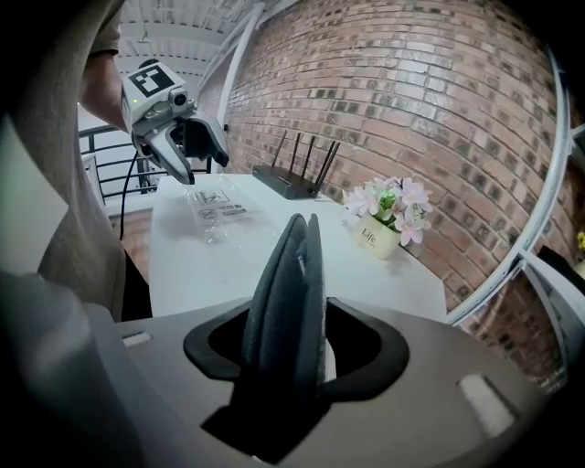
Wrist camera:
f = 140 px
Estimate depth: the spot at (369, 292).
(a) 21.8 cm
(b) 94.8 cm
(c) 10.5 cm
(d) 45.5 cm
a
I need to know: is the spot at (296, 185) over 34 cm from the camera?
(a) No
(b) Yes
b
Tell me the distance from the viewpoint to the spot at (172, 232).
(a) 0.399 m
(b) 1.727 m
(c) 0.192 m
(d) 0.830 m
c
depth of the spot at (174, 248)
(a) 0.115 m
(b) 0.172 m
b
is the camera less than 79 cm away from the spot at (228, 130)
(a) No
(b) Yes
a
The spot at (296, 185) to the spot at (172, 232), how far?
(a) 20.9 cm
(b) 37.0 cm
b
